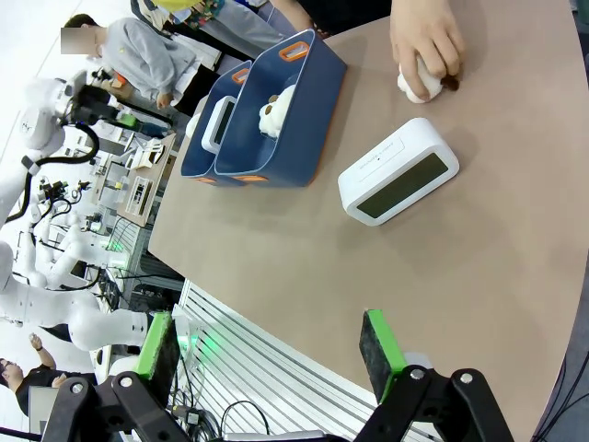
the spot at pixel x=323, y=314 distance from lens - 0.451 metres
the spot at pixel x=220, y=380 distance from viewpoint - 0.847 metres
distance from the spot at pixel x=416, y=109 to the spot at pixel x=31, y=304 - 1.037 metres
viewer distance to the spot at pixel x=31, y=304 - 0.718 metres
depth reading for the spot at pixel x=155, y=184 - 1.966 metres
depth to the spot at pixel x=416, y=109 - 0.425 metres
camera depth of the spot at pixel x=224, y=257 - 0.691 metres
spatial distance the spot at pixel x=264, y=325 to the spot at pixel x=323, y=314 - 0.129 metres
